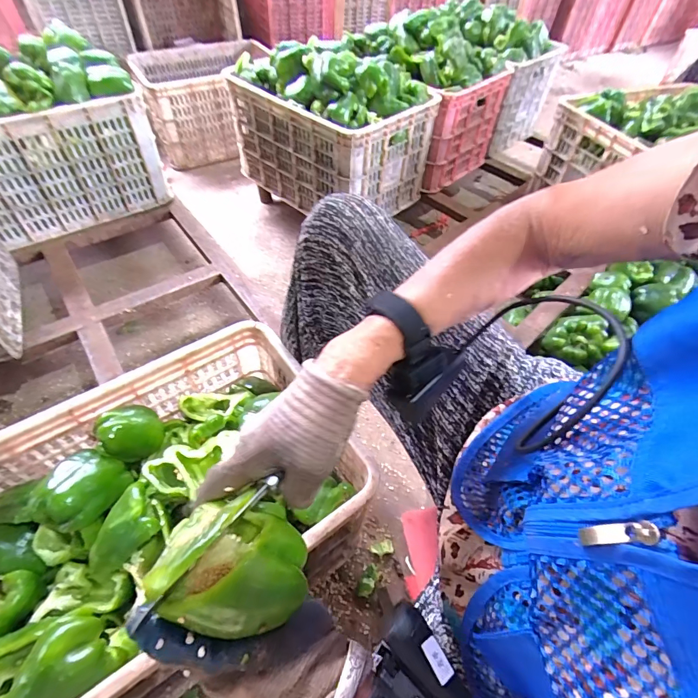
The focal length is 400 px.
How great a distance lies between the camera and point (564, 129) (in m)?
1.075

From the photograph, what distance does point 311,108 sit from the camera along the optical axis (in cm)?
94.8

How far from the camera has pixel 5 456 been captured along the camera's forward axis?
20.96 inches

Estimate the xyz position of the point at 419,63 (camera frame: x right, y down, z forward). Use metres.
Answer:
(0.196, -0.792, 1.102)

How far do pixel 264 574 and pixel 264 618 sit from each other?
0.079 feet

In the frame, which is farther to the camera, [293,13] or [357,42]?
[293,13]

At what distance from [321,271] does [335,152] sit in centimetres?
60.1

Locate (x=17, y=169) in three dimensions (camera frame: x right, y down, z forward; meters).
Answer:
(-0.741, -0.400, 0.889)

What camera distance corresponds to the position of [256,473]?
27.6cm

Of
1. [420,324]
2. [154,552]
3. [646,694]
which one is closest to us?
[646,694]

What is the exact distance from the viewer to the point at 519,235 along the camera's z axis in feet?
1.020

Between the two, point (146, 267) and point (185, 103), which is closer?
point (146, 267)

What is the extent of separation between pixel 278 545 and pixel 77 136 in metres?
1.055

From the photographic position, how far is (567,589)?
196 millimetres

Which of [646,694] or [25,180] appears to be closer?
[646,694]

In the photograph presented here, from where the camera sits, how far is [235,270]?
0.978 meters

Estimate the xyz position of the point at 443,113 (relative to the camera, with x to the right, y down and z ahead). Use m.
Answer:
(0.253, -0.634, 1.071)

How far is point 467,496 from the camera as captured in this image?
0.325 m

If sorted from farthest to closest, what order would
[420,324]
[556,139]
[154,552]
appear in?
[556,139] > [154,552] > [420,324]

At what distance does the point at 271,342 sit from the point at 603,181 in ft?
1.617

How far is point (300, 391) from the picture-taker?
11.32 inches

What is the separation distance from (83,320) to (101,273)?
0.293m

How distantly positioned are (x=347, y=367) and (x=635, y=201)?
8.15 inches
